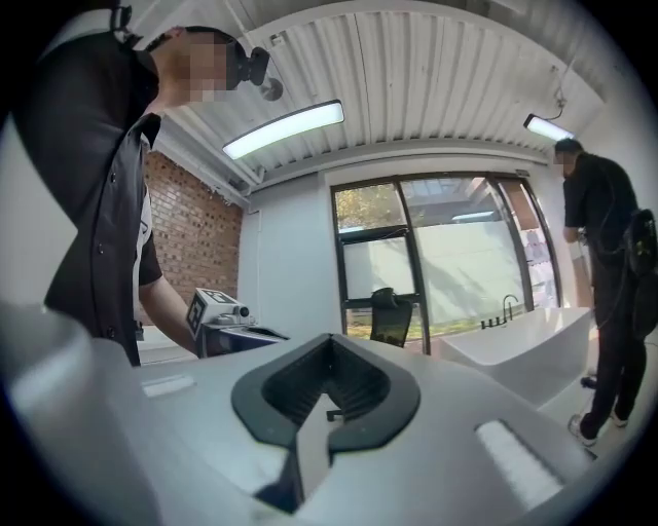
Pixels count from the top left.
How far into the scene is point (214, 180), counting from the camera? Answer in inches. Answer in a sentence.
The camera is separated from point (214, 180) by 59.3 inches.
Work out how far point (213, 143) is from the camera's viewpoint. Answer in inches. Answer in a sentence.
The z-distance from the camera to point (213, 143) is 46.2 inches.
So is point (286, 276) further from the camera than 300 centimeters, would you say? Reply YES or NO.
NO
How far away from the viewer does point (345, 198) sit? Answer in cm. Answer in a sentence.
The z-distance from the camera to point (345, 198) is 210.0 centimeters.
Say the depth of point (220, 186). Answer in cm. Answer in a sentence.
Seen from the camera, point (220, 186) lies at a depth of 172.3 centimeters.
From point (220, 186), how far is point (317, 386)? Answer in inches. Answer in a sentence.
Point (220, 186) and point (317, 386) are 97.2 inches apart.
